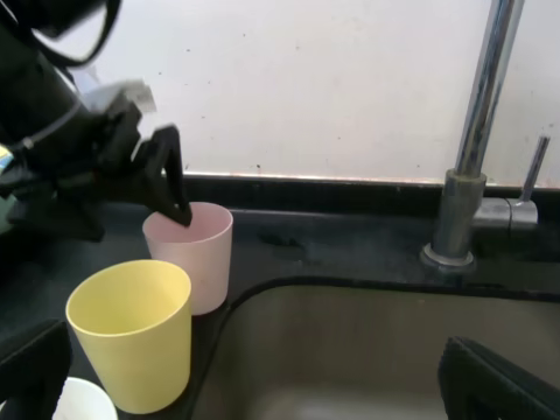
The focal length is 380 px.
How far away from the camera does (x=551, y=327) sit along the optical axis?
1.168ft

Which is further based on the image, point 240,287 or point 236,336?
point 240,287

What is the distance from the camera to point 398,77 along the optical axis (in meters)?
0.449

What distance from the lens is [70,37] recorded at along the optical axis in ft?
1.497

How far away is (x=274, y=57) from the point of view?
0.449 meters

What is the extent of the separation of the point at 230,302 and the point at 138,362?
133 millimetres

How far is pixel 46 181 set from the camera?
9.50 inches

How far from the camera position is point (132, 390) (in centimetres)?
22.7

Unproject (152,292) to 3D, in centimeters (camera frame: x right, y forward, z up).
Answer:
(-9.3, 27.1, -6.0)

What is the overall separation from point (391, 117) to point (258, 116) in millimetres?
161

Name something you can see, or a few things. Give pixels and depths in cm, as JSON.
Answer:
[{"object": "faucet", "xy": [478, 140], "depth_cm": 36.7}, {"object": "pink cup", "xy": [193, 251], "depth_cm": 29.3}]

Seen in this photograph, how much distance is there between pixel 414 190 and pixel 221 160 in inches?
9.83

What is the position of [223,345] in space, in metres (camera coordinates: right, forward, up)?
(-0.046, 0.308, -0.111)

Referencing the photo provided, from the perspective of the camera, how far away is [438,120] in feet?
1.525

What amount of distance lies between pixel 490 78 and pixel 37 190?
372 mm

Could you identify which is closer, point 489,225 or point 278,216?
point 489,225

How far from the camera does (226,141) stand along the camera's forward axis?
49.6 centimetres
